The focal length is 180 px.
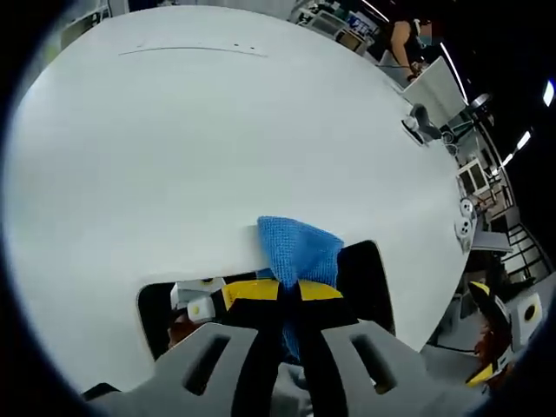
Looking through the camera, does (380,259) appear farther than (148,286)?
Yes

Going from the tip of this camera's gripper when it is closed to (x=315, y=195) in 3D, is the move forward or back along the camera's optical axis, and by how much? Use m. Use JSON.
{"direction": "forward", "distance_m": 0.062}

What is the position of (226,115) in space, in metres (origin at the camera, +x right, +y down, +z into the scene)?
(-0.066, -0.100, 0.181)

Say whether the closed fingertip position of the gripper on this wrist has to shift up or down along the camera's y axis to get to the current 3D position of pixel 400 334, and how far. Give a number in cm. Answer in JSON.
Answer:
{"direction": "down", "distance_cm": 12.5}

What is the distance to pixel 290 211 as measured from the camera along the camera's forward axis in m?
0.167

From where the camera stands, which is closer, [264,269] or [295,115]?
[264,269]

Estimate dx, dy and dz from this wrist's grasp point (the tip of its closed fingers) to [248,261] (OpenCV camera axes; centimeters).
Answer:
(-2.5, -0.7, 1.0)

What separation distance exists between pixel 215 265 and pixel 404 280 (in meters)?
0.236

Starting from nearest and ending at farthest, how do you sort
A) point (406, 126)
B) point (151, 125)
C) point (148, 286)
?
point (148, 286), point (151, 125), point (406, 126)

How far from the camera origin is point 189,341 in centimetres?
4.9

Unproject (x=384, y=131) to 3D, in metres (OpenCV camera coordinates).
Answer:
(0.220, -0.163, 0.345)

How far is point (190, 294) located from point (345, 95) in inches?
16.53

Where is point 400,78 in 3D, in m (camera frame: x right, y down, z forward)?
(0.911, -1.004, 0.990)

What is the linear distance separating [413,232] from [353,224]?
0.146 meters

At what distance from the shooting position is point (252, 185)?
6.34 inches

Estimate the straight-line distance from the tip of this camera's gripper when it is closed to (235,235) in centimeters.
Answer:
4.7

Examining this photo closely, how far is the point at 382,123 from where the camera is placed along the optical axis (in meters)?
0.362

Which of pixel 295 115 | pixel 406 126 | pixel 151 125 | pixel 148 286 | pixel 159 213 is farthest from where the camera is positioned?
pixel 406 126

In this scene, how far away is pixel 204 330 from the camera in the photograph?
58 mm

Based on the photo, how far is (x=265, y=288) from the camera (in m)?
0.102

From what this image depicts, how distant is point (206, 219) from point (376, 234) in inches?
7.43

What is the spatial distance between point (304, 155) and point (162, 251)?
169 mm

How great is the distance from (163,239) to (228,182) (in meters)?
0.073

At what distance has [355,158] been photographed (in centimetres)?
24.4

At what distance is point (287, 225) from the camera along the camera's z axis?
0.126 m

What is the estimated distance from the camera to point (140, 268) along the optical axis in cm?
9.8

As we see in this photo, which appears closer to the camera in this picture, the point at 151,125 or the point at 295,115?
the point at 151,125
